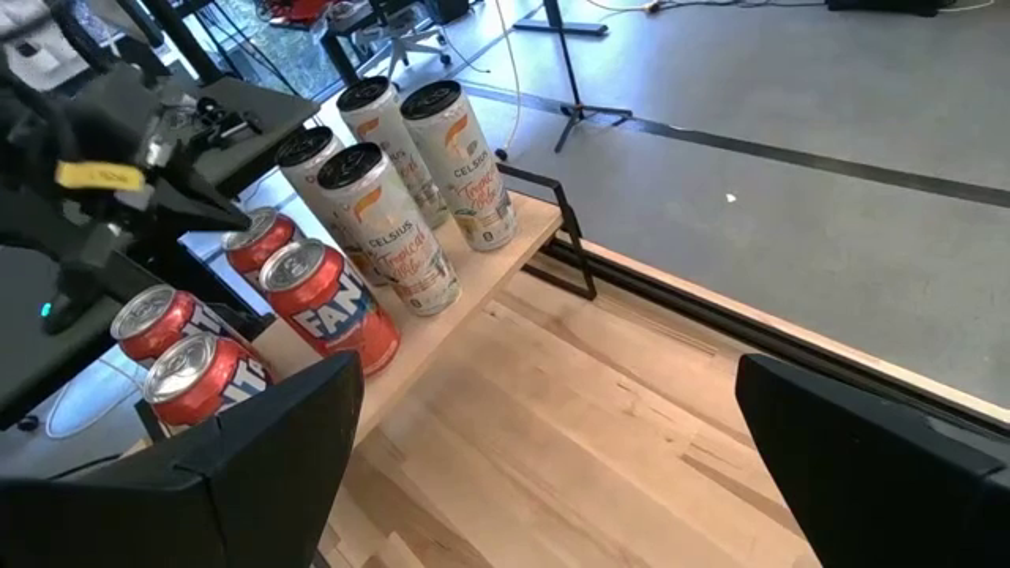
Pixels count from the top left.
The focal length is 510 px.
teleop here, will the red can at (321, 297) fit between the pads at 1 inch open? Answer: No
What is the length of the red can at (321, 297) at its widest or tallest, whichever is longer, in inches? Answer: 4.9
